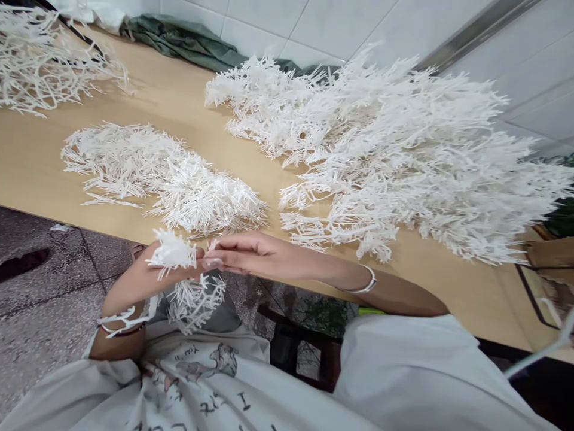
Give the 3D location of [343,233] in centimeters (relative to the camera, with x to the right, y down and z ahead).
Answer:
(8.1, 3.9, 35.6)

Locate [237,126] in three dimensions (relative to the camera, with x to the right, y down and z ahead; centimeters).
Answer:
(-9.4, -23.0, 35.8)

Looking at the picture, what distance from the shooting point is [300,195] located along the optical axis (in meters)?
0.344

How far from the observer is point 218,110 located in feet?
1.228

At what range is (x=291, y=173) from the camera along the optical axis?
39.0 centimetres

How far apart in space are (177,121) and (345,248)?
422mm

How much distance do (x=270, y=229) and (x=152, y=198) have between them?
18.7 cm

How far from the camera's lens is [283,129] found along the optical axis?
1.215ft

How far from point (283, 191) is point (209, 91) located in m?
0.312

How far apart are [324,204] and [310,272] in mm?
237

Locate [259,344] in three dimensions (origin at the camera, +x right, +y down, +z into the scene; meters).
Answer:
(-0.049, 0.307, 0.344)

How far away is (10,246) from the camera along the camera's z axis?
456 millimetres

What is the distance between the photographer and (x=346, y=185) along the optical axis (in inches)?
15.67

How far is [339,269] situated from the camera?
0.204 metres

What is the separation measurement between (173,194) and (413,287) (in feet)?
1.109

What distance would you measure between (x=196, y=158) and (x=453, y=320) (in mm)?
397

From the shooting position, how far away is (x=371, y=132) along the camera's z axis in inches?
14.96

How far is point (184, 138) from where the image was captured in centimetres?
30.4
